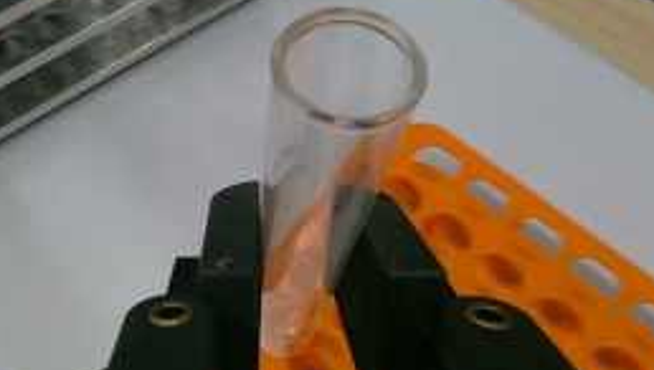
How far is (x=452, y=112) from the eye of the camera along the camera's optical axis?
304 millimetres

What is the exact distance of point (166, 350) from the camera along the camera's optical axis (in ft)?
0.196

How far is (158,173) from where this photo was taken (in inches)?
10.53

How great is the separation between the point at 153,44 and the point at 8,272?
0.146 meters

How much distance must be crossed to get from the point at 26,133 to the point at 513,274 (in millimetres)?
242

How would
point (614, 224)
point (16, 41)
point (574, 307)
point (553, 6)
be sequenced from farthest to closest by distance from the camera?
point (553, 6)
point (614, 224)
point (16, 41)
point (574, 307)

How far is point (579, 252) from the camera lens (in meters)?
0.208

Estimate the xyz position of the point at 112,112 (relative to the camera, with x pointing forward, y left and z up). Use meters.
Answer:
(0.286, 0.116, 0.039)

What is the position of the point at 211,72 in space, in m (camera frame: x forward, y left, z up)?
(0.307, 0.066, 0.064)

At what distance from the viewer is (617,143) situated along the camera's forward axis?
0.987 feet

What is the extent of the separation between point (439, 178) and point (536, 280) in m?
0.049

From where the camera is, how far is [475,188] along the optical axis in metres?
0.238

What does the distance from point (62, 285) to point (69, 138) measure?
84 millimetres

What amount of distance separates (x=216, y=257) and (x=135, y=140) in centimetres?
22.2

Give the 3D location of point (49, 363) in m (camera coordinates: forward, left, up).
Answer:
(0.213, 0.115, -0.074)

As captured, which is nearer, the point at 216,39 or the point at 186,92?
the point at 186,92

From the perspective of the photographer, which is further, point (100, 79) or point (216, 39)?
point (216, 39)

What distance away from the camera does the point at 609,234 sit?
0.271 m

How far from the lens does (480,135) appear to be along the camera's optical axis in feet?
0.974

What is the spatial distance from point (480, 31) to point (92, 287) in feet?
0.848

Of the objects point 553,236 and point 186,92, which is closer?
point 553,236

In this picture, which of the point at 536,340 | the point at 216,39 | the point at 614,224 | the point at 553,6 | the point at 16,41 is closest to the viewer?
the point at 536,340

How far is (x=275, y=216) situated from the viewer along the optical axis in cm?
7.6
